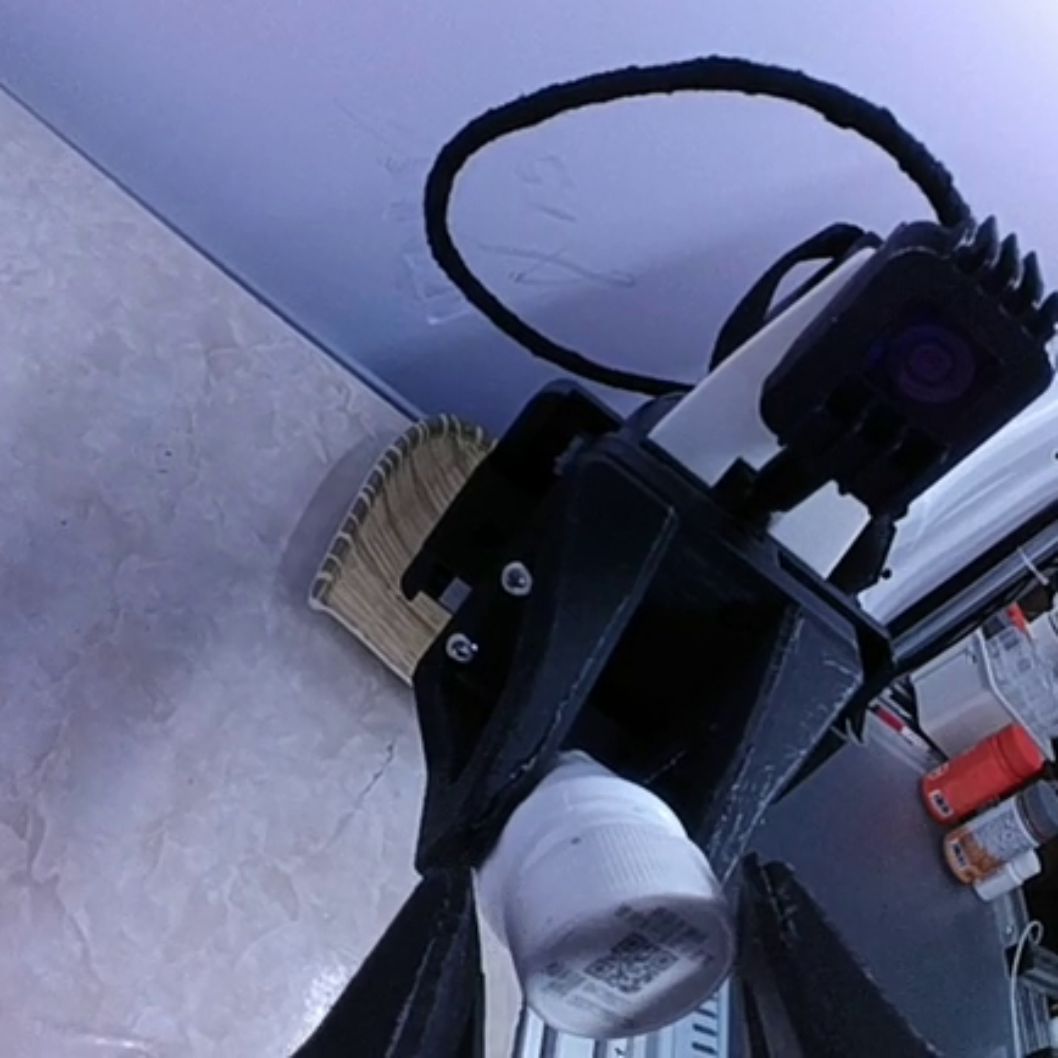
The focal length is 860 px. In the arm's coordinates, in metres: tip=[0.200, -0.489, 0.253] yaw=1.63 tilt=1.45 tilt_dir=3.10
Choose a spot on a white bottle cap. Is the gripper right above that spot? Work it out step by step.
White bottle cap: pixel (608, 910)
Going straight down, the gripper lands at: (608, 900)
Error right in the picture ≈ -0.006 m
Error up in the picture ≈ -0.006 m
Picture right, in the arm's axes = (cos(yaw), sin(yaw)) = (cos(1.63), sin(1.63)) = (-0.059, 0.998)
Picture up, in the arm's axes = (-sin(yaw), cos(yaw)) = (-0.998, -0.059)
Move = error right × picture right + error up × picture up = -0.006 × (-0.059, 0.998) + (-0.006) × (-0.998, -0.059) = (0.006, -0.006) m
Target = tip + move = (0.200, -0.489) + (0.006, -0.006) = (0.206, -0.495) m
Length of the move = √(0.006² + (-0.006)²) = 0.008 m
Lined up (within 0.02 m)? 0.008 < 0.02, so yes
